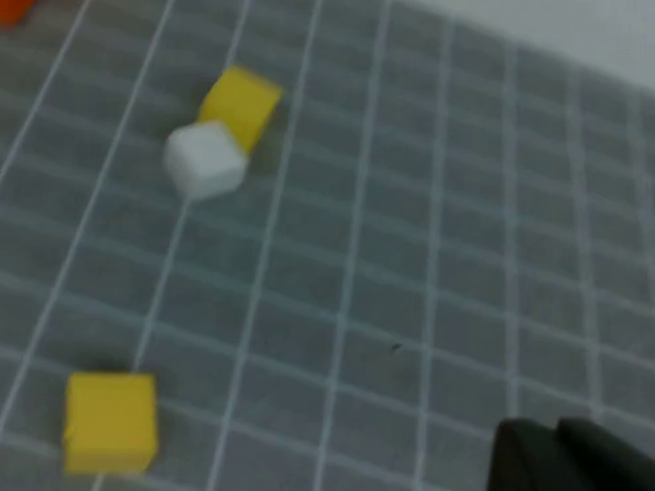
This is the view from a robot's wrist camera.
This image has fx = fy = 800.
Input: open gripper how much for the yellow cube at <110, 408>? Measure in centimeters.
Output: 3.7 centimetres
